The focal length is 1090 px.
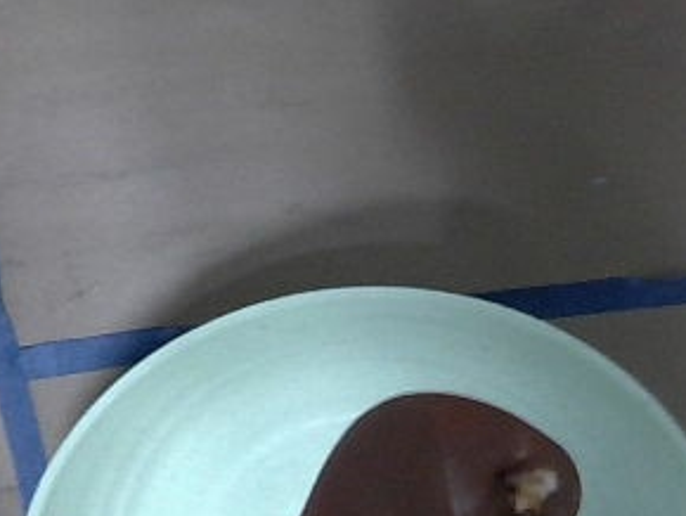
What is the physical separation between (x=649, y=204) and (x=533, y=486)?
0.165m

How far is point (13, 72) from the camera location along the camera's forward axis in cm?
29.2

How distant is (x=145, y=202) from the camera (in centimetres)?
30.1

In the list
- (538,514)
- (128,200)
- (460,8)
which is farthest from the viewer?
(128,200)

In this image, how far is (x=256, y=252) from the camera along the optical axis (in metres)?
0.303

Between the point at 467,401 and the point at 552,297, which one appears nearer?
the point at 467,401

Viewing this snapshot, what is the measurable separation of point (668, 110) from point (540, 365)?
76 millimetres

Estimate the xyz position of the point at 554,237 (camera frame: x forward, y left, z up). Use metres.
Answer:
(0.298, -0.058, 0.006)

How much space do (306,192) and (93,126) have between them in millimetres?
59

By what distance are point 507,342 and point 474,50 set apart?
7.7 centimetres

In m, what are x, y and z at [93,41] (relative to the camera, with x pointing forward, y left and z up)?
(0.288, 0.065, 0.057)

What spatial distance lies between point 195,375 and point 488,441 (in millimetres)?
166

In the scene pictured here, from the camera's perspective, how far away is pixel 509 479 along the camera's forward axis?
14.5cm

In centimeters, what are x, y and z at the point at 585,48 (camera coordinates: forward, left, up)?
(28.1, -6.3, 5.5)

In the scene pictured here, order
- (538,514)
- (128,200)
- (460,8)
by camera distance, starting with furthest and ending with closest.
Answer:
(128,200) → (460,8) → (538,514)

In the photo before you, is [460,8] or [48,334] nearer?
[460,8]

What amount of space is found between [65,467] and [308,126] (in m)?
0.113

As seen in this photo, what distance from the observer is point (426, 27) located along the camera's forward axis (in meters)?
0.282

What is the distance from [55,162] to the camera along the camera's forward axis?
0.980 ft

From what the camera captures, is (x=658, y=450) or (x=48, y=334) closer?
(x=658, y=450)

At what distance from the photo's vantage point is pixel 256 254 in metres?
0.303

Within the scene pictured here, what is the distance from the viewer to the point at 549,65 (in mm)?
283

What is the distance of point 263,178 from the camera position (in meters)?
0.297
